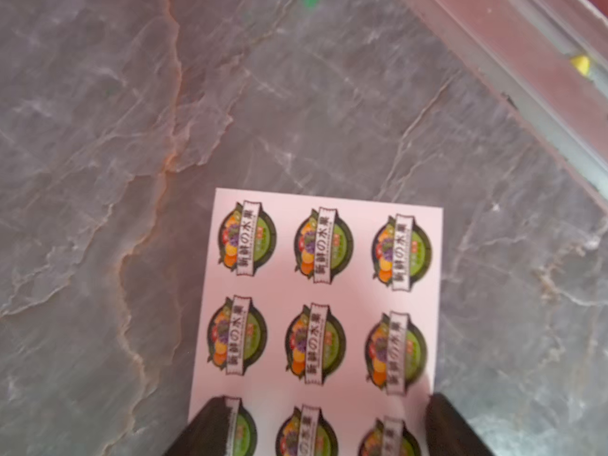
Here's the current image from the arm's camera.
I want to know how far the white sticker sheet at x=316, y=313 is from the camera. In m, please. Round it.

Approximately 0.10 metres.

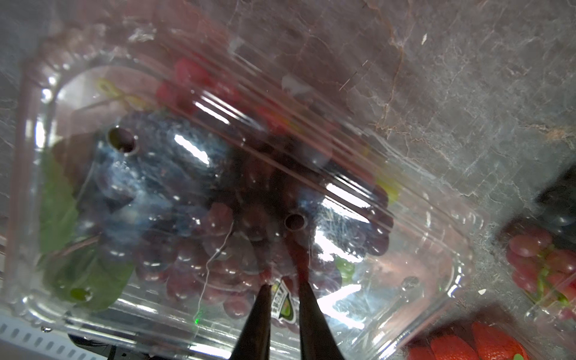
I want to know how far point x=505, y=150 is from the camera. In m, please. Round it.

Approximately 0.17 metres.

